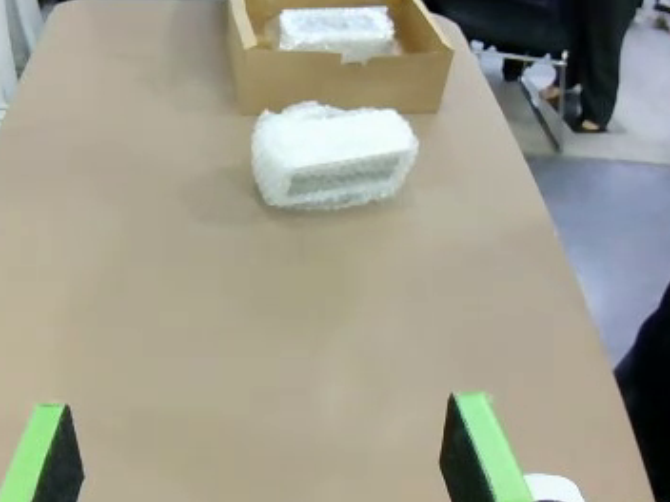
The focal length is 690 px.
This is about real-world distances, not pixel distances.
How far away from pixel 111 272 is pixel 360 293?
0.218 meters

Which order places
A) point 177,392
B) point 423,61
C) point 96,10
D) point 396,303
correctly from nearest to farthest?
point 177,392
point 396,303
point 423,61
point 96,10

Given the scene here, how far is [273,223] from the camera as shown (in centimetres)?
65.2

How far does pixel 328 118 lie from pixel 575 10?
6.782 ft

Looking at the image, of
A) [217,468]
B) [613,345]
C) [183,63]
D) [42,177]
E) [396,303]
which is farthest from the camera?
[613,345]

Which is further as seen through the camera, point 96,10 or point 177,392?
point 96,10

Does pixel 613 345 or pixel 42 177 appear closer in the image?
pixel 42 177

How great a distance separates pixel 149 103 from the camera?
0.758m

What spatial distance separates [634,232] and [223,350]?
6.388ft

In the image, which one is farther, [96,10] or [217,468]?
[96,10]

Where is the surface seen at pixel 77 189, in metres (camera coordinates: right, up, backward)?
(-0.252, 0.060, -0.647)

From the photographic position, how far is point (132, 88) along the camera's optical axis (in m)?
0.778

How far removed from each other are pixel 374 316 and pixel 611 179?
2019 millimetres

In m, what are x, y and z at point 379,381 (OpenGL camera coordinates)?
(0.037, -0.103, -0.545)

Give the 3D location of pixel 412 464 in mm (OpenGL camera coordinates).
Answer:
(59, -158, -496)

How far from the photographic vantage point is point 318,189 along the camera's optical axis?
64.0 cm

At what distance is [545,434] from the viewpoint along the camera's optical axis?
0.529 m

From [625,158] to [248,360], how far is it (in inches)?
89.53

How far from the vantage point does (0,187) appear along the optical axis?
63.3cm

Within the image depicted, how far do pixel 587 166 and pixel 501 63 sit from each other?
0.637 metres

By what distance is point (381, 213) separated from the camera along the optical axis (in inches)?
26.83

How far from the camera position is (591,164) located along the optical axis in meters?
2.392

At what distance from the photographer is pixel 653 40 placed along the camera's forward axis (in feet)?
10.721
